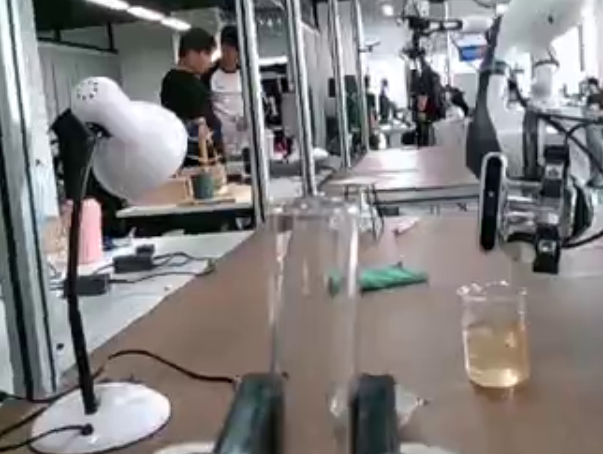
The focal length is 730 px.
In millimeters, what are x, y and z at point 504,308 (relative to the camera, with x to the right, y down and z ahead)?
(214, 85, 758)

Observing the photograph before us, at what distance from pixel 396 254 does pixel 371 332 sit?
0.505 m

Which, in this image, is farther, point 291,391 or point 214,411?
point 214,411

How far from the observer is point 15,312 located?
857 mm

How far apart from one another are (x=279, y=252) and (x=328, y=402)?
0.030 meters

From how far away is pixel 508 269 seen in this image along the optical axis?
4.160ft

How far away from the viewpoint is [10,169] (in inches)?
32.75

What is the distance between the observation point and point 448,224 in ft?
5.873

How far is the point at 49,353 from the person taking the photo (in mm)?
873

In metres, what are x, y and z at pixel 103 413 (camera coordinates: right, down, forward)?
(-0.199, 0.189, 0.772)

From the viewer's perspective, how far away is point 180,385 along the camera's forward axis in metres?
0.876

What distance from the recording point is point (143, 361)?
985 mm

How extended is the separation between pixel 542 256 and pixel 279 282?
35.03 inches

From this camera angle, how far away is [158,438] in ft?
2.433

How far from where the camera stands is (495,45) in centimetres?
106.2

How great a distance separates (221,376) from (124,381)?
0.370 ft

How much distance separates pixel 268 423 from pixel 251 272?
1.335m

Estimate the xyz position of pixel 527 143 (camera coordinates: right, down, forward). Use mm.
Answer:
(330, -122, 1034)

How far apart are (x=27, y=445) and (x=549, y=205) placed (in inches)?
27.03
